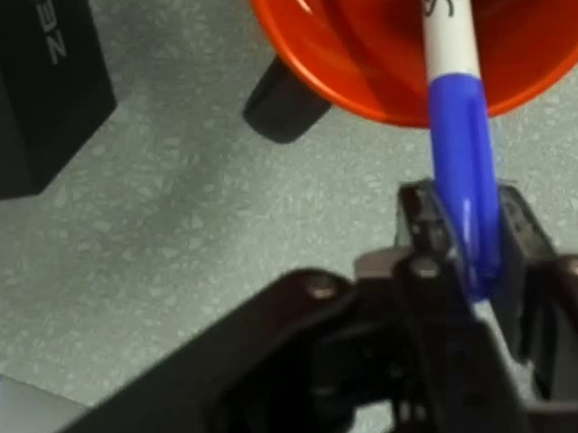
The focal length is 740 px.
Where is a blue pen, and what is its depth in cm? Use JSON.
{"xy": [459, 105], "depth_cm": 16.7}
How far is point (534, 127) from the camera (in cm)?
27.5
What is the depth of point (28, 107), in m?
0.208
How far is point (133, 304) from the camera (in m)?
0.313
